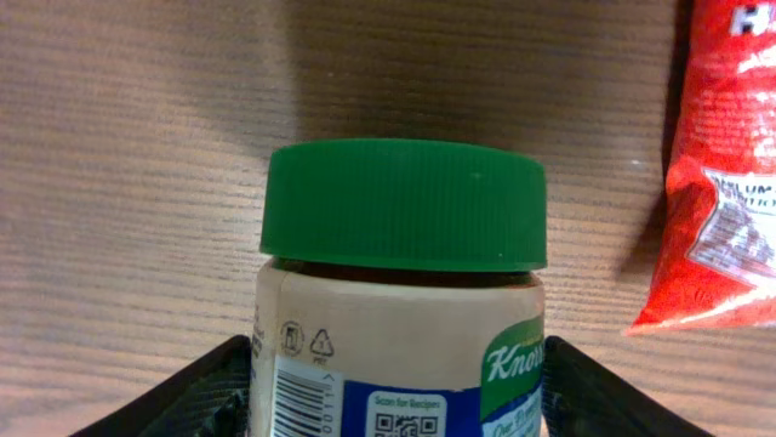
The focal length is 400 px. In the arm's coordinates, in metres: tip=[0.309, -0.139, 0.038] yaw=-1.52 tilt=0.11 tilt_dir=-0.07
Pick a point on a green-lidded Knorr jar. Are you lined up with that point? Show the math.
Green-lidded Knorr jar: pixel (400, 291)
Spot straight below the gripper: (386, 266)
Offset right in the picture ≈ 0.003 m
Offset up in the picture ≈ 0.030 m, ignoring height (the point only appears below the landing spot because of the viewpoint)
Picture right, in the arm's axes = (cos(yaw), sin(yaw)) = (cos(-1.52), sin(-1.52)) = (0.051, -0.999)
Picture up, in the arm's axes = (-sin(yaw), cos(yaw)) = (0.999, 0.051)
Move = offset right * picture right + offset up * picture up = 0.003 * (0.051, -0.999) + 0.030 * (0.999, 0.051) = (0.030, -0.001) m
New position = tip + move = (0.309, -0.139) + (0.030, -0.001) = (0.339, -0.140) m
Length of the move = sqrt(0.030^2 + (-0.001)^2) = 0.030 m
Lined up (within 0.02 m)? 0.030 >= 0.02, so no
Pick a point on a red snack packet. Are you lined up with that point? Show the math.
Red snack packet: pixel (728, 171)
Spot straight below the gripper: (386, 266)
Offset right in the picture ≈ 0.088 m
Offset up in the picture ≈ 0.042 m
Picture right, in the arm's axes = (cos(yaw), sin(yaw)) = (cos(-1.52), sin(-1.52)) = (0.051, -0.999)
Picture up, in the arm's axes = (-sin(yaw), cos(yaw)) = (0.999, 0.051)
Move = offset right * picture right + offset up * picture up = 0.088 * (0.051, -0.999) + 0.042 * (0.999, 0.051) = (0.046, -0.086) m
New position = tip + move = (0.309, -0.139) + (0.046, -0.086) = (0.355, -0.225) m
Length of the move = sqrt(0.046^2 + (-0.086)^2) = 0.098 m
Lined up (within 0.02 m)? 0.098 >= 0.02, so no
